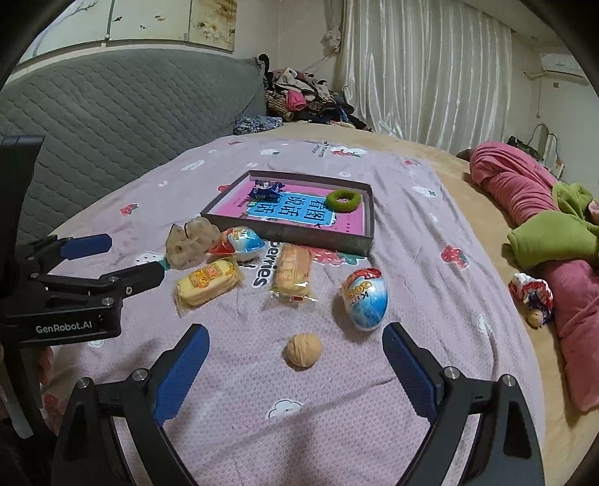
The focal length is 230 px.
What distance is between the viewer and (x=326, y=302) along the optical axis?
0.867 feet

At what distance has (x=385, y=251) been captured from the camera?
1.157ft

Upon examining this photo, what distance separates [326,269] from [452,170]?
101.3cm

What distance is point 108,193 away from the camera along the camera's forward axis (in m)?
0.559

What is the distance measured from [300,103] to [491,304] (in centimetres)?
183.3

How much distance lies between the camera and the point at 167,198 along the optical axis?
0.482m

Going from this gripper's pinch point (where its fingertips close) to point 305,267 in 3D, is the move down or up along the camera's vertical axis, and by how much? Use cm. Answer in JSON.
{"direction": "up", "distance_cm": 3.0}

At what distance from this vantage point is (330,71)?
1957 mm

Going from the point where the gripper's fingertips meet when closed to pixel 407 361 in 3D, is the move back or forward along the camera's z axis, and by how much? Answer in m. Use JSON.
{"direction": "back", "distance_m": 0.044}

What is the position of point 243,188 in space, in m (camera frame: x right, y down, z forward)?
(-0.129, -0.177, 0.528)

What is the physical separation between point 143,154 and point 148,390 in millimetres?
932

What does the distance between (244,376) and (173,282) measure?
173 millimetres

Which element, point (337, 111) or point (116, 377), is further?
point (337, 111)

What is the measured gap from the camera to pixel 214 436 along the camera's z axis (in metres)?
0.144

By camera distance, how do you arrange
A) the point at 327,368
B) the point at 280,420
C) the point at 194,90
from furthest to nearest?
the point at 194,90
the point at 327,368
the point at 280,420

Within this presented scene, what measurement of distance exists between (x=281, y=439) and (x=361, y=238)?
29.0cm

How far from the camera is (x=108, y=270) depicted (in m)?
0.294

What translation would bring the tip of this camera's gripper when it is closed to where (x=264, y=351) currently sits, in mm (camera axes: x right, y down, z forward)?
(-33, 53, 85)

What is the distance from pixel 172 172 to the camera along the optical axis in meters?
0.613

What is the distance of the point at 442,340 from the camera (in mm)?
216

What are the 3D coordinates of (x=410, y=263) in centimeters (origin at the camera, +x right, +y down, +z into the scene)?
(17.7, 0.3, 32.9)

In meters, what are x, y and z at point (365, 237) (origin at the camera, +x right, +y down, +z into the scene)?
(0.106, -0.036, 0.342)

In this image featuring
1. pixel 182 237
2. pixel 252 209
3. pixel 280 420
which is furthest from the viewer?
pixel 252 209

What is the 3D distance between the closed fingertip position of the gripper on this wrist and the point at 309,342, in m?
0.082

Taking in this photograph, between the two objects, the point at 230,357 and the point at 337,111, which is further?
the point at 337,111

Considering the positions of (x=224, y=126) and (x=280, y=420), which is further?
(x=224, y=126)

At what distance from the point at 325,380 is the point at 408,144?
4.934 feet
